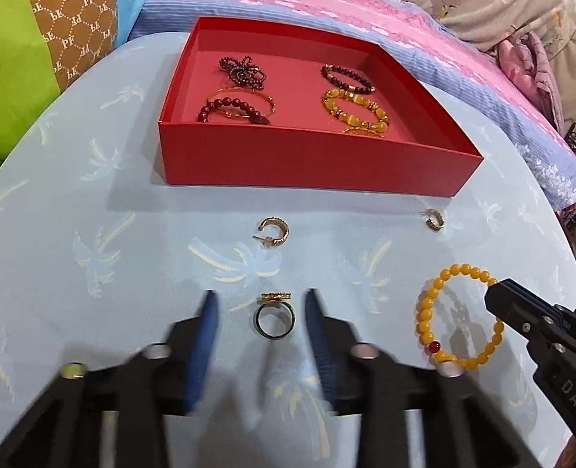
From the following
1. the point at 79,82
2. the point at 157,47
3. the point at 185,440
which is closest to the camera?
the point at 185,440

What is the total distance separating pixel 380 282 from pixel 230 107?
18.4 centimetres

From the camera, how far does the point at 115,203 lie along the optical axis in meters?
0.16

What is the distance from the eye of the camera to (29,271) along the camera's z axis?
116mm

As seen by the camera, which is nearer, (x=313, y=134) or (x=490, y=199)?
(x=313, y=134)

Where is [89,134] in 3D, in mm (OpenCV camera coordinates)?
(-157, -79, 181)

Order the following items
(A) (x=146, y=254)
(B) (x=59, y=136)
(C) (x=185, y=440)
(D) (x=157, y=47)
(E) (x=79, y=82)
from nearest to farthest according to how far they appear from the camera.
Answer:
1. (C) (x=185, y=440)
2. (A) (x=146, y=254)
3. (B) (x=59, y=136)
4. (E) (x=79, y=82)
5. (D) (x=157, y=47)

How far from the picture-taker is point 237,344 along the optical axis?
0.13 meters

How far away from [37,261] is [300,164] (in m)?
0.17

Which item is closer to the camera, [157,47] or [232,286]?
[232,286]

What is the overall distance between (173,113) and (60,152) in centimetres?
10.0

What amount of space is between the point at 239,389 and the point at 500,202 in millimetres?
314

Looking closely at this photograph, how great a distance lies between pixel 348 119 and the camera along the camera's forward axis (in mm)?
255

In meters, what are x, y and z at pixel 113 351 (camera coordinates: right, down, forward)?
(-0.082, 0.058, 0.112)

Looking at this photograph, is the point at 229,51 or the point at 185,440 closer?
the point at 185,440

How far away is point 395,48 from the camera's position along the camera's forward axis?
0.40 m

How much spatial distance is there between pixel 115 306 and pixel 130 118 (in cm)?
16.0

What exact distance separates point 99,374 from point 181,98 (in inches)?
8.05

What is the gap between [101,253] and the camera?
13.7 cm

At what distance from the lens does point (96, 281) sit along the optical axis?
128 mm

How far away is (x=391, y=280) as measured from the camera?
6.79 inches

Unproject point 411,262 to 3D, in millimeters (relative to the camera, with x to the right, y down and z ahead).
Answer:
(84, 20, 184)

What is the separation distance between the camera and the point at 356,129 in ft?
0.82
